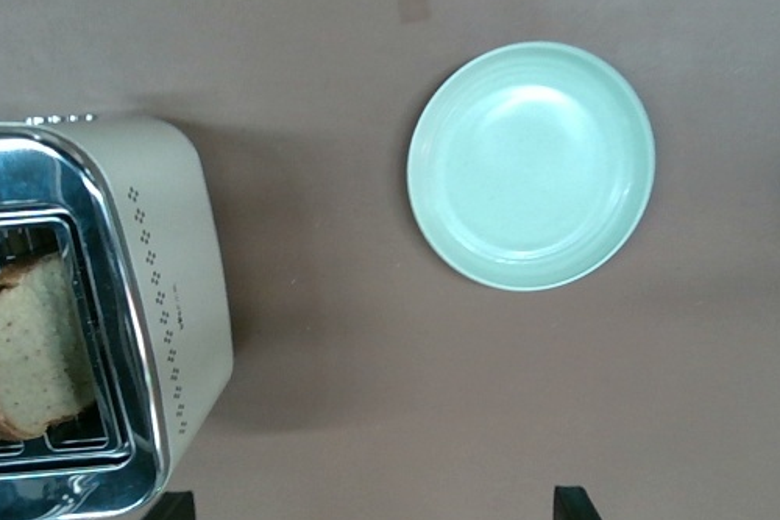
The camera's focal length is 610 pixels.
**For 'the gripper does not have the toaster on its ___ side' to be inaccurate in the camera view, which word goes in the blank, right or left?**
left

**Should a planner that only sees the right half of the picture be able to grasp the toaster?**
no

**In a left-to-right mirrored copy of this picture, which half holds the plate near (531, 153): left or right?**
left

